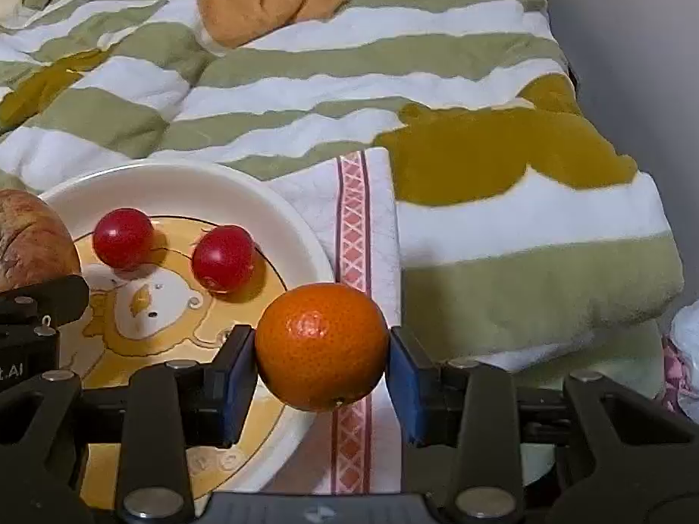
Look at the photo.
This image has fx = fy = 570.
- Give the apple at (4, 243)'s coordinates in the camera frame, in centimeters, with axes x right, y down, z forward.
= (-12.5, 1.3, 20.3)
